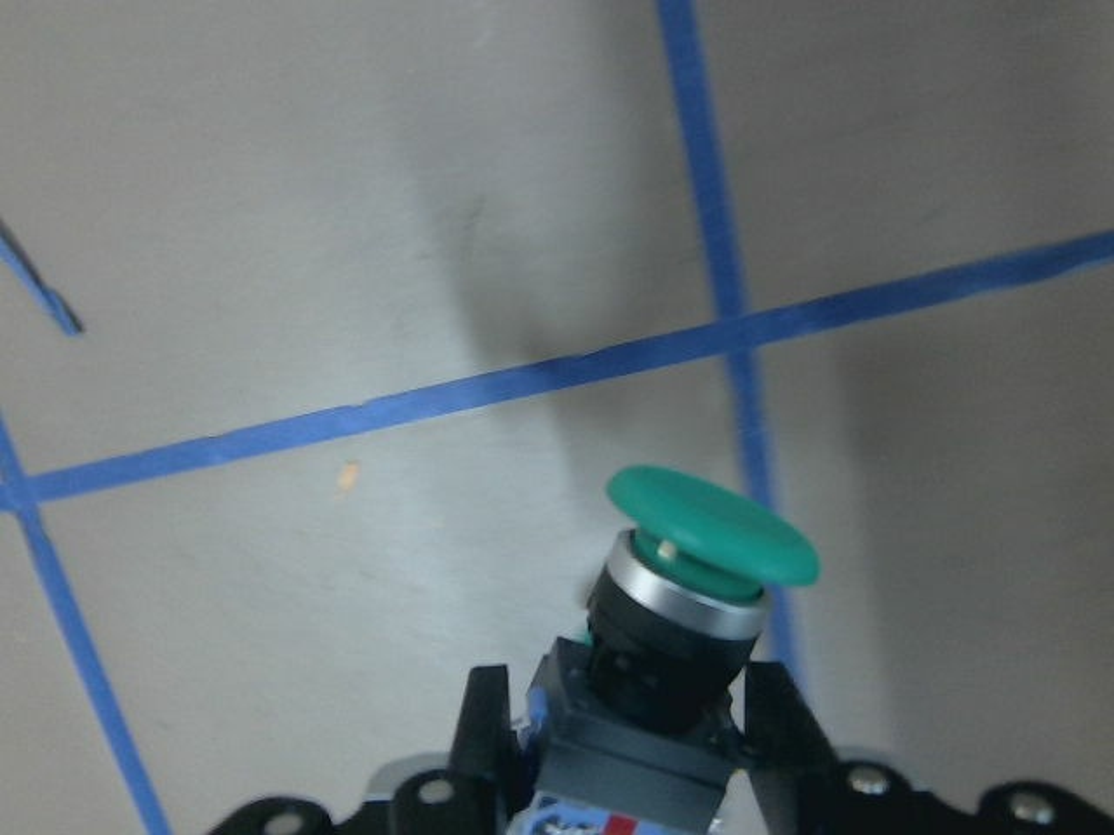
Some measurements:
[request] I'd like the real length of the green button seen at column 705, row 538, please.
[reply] 3.7 cm.
